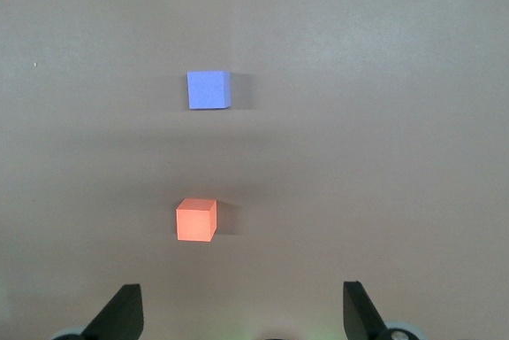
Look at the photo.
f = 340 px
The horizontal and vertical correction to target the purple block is 0.079m left and 0.134m up.
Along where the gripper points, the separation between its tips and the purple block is 0.413m.
